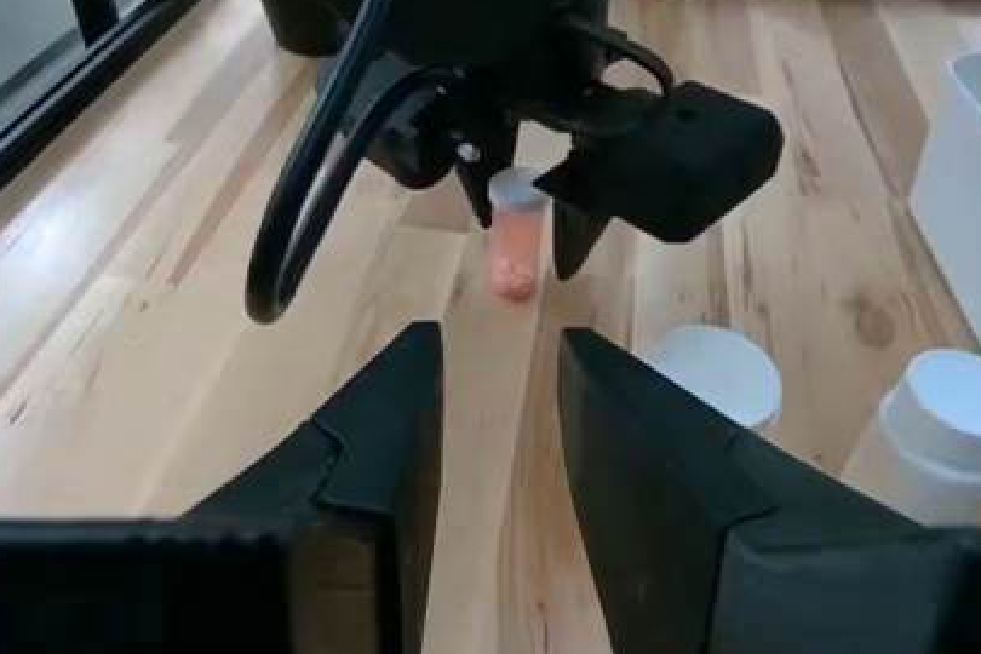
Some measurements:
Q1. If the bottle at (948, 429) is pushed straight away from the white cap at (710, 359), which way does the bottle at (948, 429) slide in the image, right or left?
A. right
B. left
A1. A.

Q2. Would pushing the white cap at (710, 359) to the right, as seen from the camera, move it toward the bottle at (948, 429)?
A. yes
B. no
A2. A.

